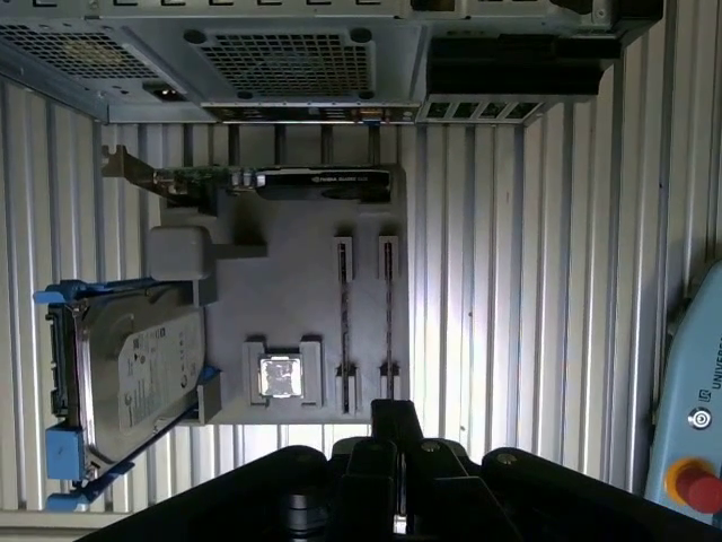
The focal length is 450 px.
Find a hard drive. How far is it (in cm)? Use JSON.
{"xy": [129, 347], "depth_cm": 26.8}
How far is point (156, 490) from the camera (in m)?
0.40
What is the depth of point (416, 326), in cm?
37.6
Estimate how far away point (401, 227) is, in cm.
36.8
